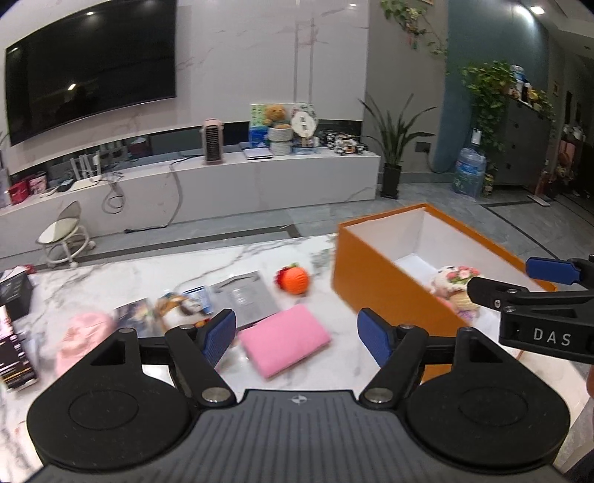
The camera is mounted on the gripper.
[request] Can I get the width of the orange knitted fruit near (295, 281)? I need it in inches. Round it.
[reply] Approx. 2in.
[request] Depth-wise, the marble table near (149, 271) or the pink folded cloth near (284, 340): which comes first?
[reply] The pink folded cloth.
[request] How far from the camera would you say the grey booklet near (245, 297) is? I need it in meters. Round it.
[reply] Approx. 0.39m.
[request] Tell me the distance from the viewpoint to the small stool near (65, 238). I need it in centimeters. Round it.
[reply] Approx. 101cm.
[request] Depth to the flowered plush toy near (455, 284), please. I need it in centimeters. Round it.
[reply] Approx. 36cm.
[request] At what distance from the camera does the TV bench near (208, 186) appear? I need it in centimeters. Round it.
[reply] Approx. 141cm.
